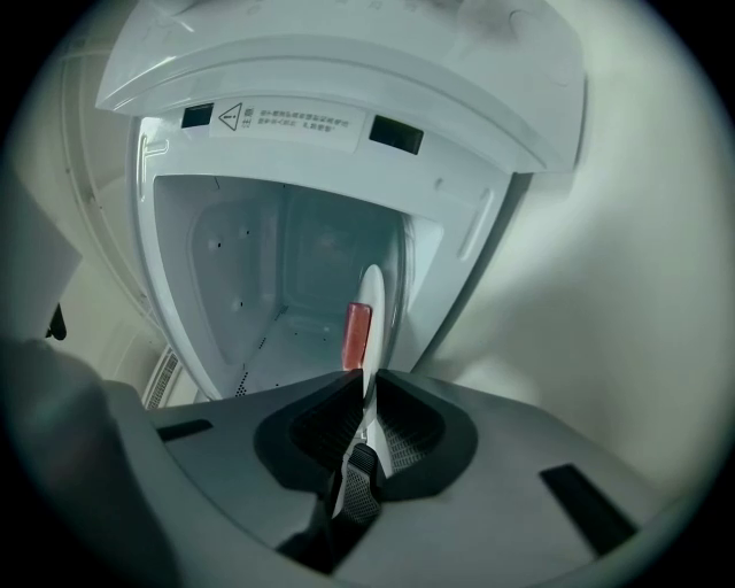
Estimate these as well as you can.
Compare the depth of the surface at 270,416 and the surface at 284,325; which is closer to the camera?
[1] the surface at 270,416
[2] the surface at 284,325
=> [1] the surface at 270,416
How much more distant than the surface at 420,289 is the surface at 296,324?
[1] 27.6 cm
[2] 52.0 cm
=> [1] 27.6 cm
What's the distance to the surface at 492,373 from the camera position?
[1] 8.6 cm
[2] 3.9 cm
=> [1] 8.6 cm
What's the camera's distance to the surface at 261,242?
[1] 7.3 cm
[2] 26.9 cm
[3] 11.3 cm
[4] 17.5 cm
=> [2] 26.9 cm
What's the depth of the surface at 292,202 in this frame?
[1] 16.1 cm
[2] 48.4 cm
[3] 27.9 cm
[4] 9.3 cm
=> [3] 27.9 cm
